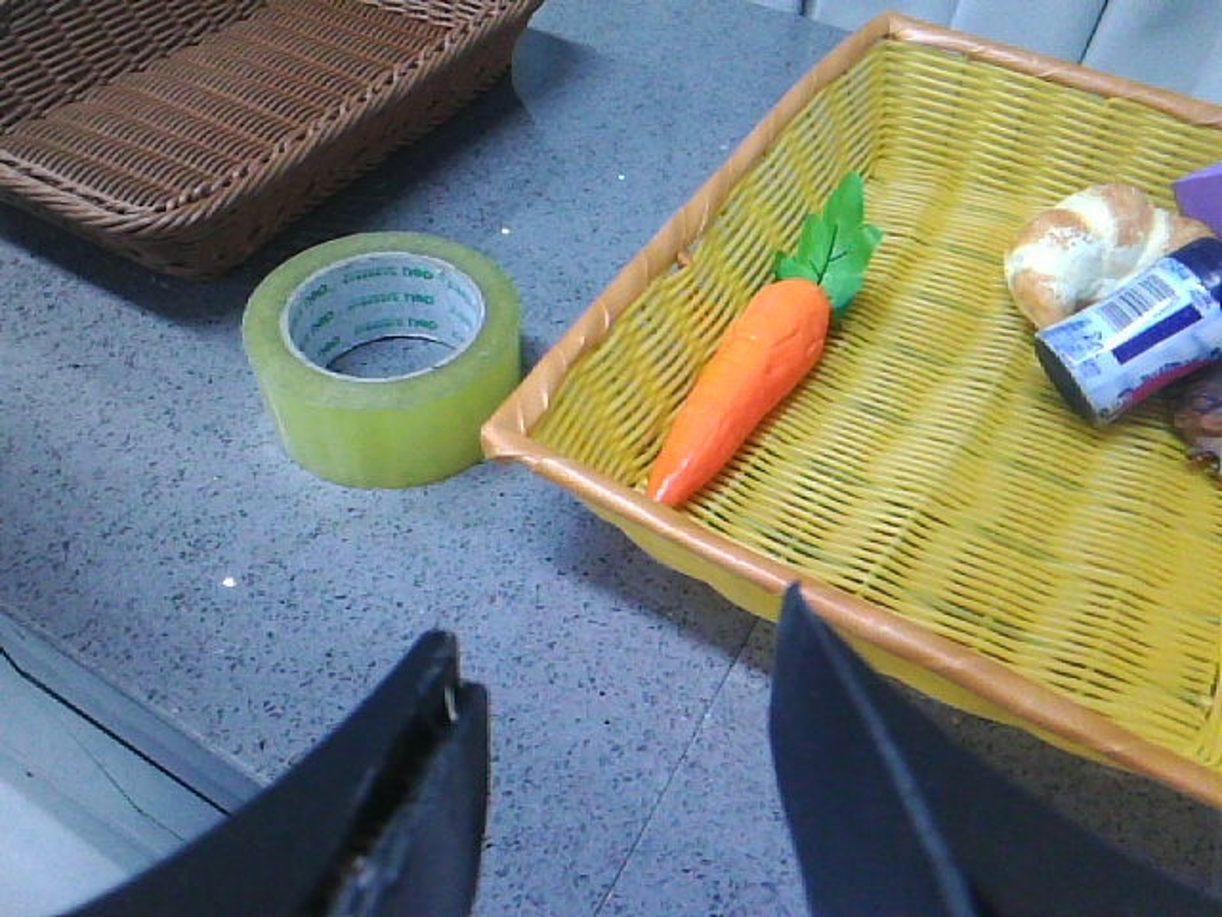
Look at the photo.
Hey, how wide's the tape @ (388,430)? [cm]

10.3 cm.

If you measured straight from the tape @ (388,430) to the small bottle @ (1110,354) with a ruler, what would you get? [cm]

29.1 cm.

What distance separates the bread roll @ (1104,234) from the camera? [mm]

433 mm.

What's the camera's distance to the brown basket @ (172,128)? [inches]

21.1 in.

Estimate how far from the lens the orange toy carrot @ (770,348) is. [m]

0.390 m.

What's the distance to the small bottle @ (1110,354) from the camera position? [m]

0.385 m.

